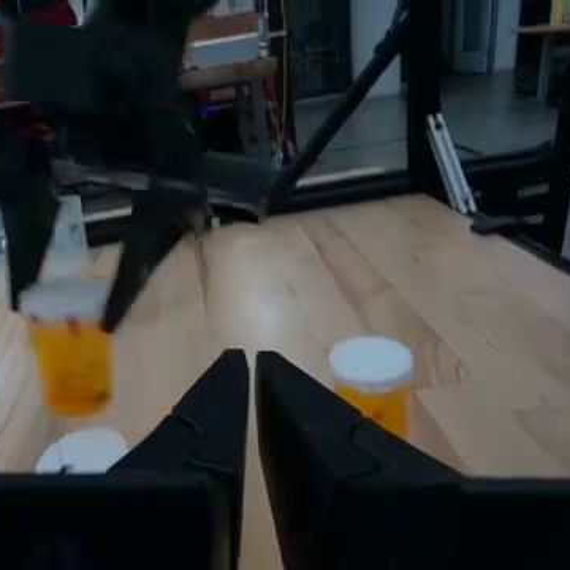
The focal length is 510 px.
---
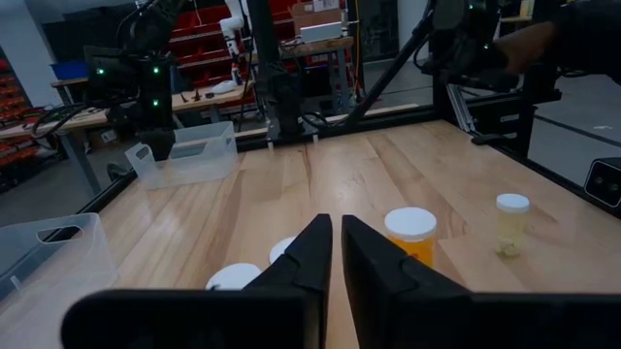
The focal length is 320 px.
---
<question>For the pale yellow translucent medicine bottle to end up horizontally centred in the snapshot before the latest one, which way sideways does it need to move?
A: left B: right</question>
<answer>B: right</answer>
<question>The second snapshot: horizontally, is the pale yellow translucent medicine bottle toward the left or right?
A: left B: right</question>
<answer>B: right</answer>
